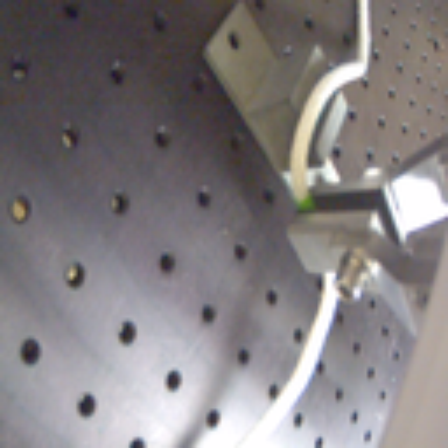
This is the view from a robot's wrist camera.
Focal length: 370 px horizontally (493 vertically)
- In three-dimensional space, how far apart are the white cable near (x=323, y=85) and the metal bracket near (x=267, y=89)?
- Measured in 3D, the distance from the white cable near (x=323, y=85) to the metal bracket near (x=267, y=89) is 2.4 centimetres.
